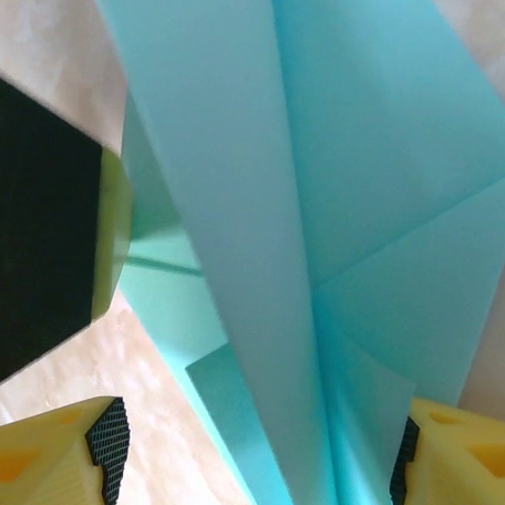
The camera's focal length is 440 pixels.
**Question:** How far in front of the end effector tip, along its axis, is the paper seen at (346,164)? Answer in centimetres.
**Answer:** 3 centimetres.

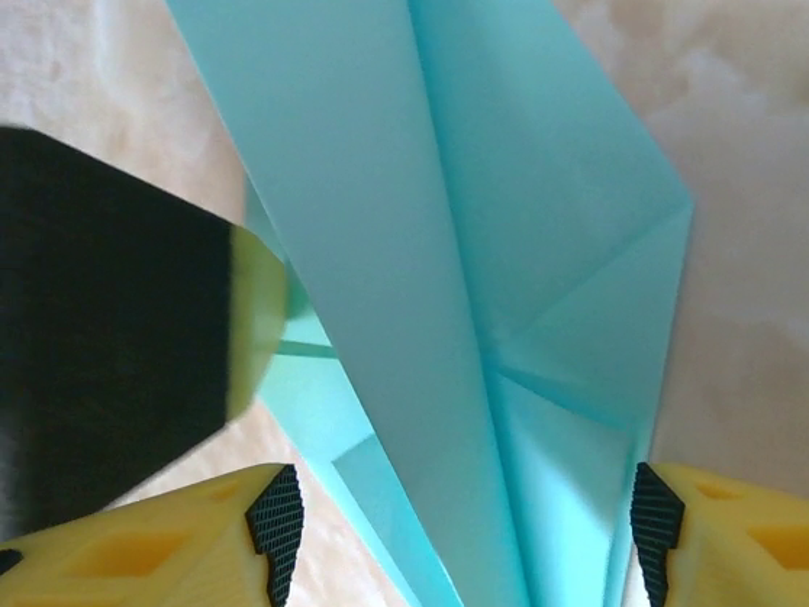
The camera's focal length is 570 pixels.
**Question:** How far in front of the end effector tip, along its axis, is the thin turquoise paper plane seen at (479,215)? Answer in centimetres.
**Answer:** 5 centimetres.

